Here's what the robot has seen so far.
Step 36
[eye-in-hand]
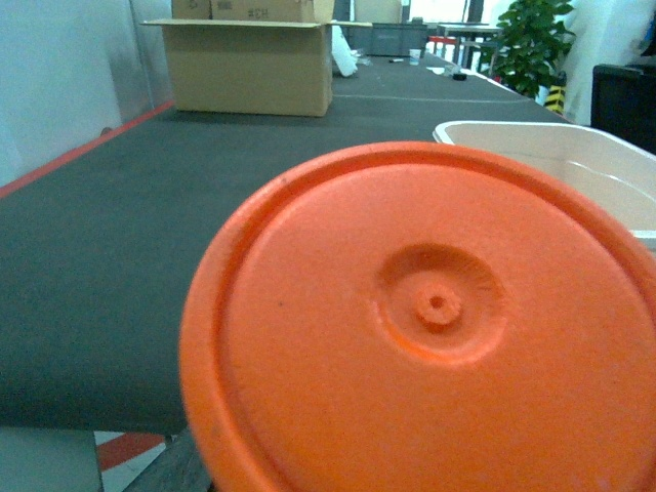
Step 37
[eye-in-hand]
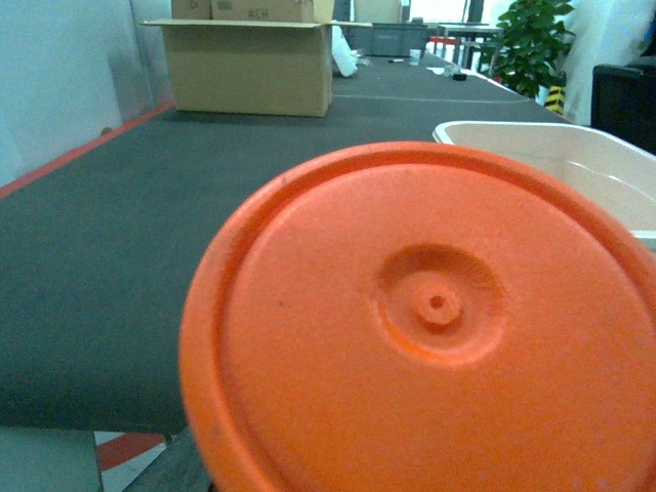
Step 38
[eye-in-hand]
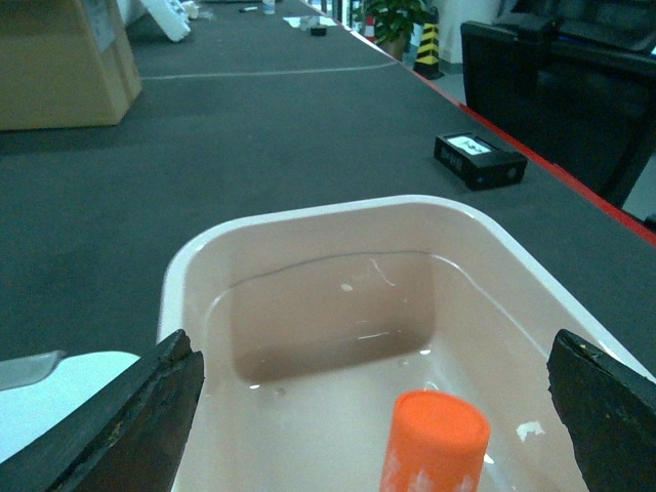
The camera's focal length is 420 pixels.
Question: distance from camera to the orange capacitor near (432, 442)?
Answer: 7.9 inches.

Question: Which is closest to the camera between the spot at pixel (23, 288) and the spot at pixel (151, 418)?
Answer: The spot at pixel (151, 418).

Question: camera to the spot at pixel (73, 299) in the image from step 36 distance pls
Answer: 18.4 inches.

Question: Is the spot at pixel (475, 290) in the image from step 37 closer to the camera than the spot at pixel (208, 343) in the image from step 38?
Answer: Yes.

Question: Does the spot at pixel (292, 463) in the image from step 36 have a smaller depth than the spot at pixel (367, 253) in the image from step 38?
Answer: Yes.

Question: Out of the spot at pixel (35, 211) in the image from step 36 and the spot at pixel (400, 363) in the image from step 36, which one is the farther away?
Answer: The spot at pixel (35, 211) in the image from step 36.

